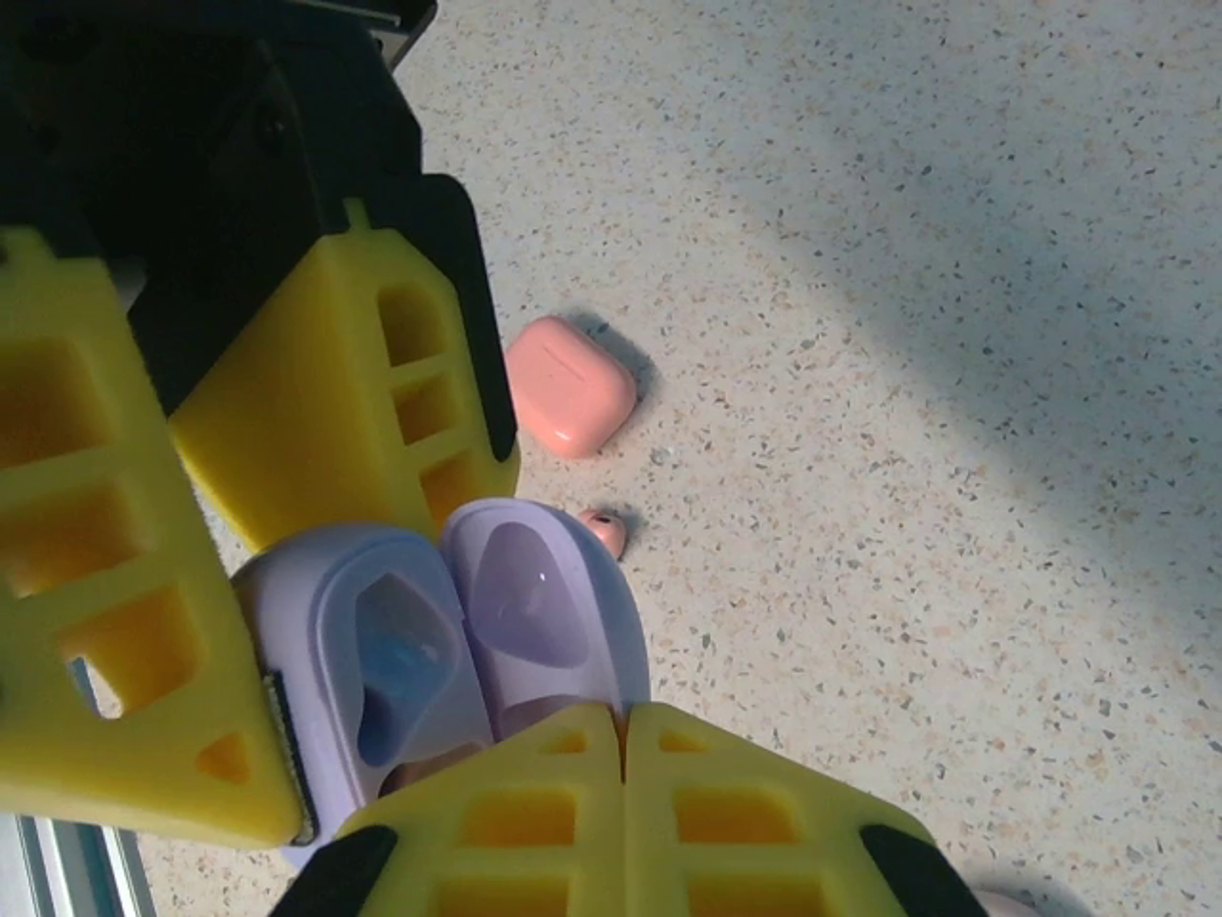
Tell me how wide the pale pink case at column 575, row 392 is. Answer in a sentence. I'd estimate 5.6 centimetres.
